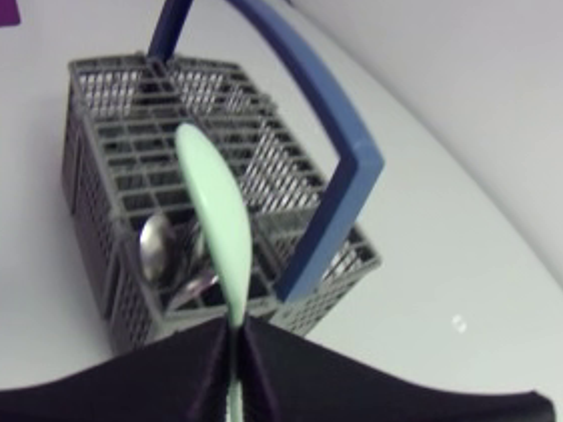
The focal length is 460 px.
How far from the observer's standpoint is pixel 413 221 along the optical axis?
0.54 metres

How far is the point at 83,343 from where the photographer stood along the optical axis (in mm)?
285

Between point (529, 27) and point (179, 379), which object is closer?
point (179, 379)

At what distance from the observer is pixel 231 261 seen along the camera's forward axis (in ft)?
0.32

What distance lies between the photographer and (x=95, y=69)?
0.30 meters

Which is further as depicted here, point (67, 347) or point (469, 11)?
point (469, 11)

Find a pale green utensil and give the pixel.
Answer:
[215,199]

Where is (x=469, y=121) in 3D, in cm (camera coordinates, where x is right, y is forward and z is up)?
(30.5, 68.2, 14.3)

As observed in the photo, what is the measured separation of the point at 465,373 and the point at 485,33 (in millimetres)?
502

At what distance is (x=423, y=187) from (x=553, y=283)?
258 millimetres

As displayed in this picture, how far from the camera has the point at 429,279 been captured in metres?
0.48

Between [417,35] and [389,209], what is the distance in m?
0.36

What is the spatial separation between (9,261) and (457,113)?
2.179 feet

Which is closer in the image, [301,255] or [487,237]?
[301,255]

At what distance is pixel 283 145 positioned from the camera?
0.32 meters

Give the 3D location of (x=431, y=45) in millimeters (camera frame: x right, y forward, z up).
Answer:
(256, 701, 276)

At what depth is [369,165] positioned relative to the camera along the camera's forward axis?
0.18 metres

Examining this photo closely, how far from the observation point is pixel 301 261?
0.696 ft
